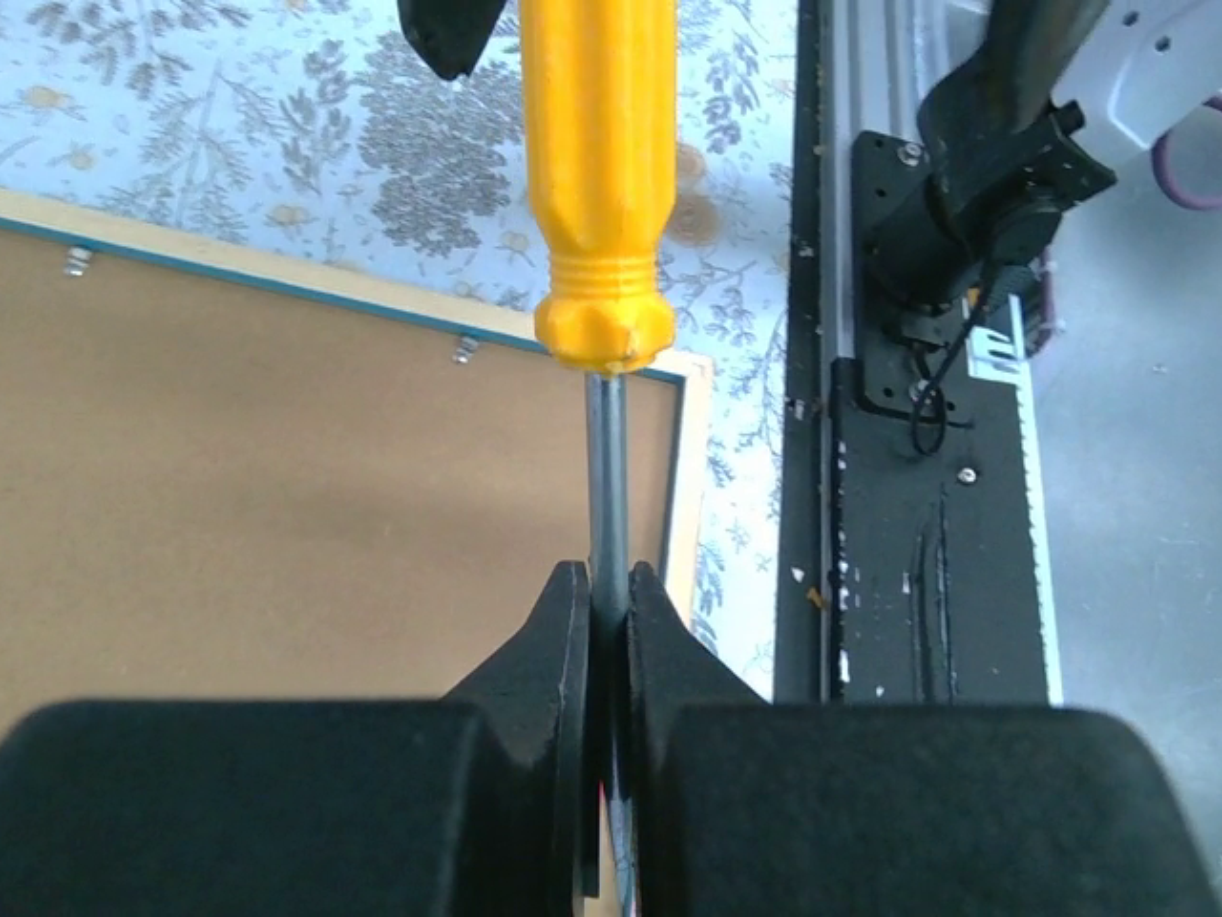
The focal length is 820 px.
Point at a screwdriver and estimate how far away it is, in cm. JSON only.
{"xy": [594, 46], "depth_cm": 8.4}
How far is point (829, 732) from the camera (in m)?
0.033
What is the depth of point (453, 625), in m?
0.359
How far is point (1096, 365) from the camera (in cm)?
52.1
